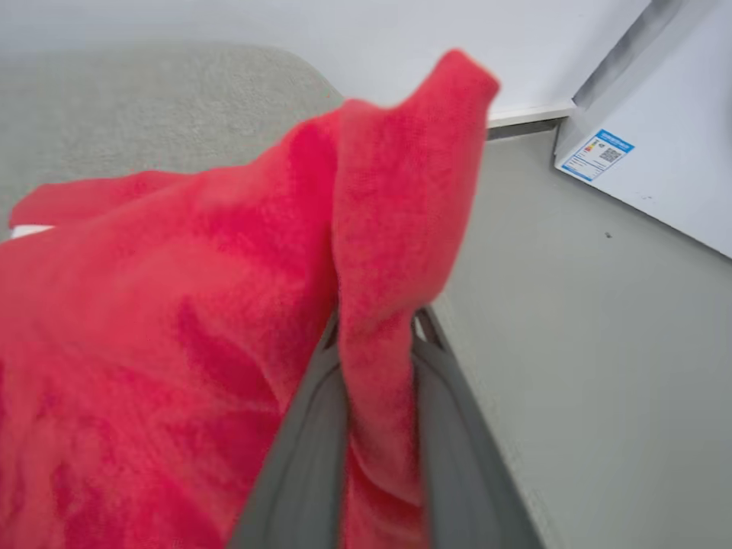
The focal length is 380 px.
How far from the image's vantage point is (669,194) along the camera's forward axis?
73.8 cm

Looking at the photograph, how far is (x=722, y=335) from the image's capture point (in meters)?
0.73

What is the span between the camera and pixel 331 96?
0.29 metres

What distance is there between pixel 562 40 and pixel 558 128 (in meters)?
0.25

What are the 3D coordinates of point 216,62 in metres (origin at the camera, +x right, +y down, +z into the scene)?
(-0.104, -0.147, 0.259)

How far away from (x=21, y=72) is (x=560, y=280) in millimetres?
745

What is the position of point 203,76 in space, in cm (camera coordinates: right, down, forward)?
(-10.7, -13.1, 24.7)

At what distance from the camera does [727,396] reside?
2.218ft

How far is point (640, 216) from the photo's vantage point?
0.80 meters

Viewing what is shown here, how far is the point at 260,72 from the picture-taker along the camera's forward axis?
0.27m

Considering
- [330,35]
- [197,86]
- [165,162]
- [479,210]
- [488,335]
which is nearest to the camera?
[165,162]

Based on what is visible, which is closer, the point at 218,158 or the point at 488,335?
the point at 218,158

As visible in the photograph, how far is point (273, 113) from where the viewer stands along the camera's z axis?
0.819 feet

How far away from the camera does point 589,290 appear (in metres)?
0.69

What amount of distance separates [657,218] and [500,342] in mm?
516

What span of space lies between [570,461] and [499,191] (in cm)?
48.8

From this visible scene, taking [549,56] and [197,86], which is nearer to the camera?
[197,86]
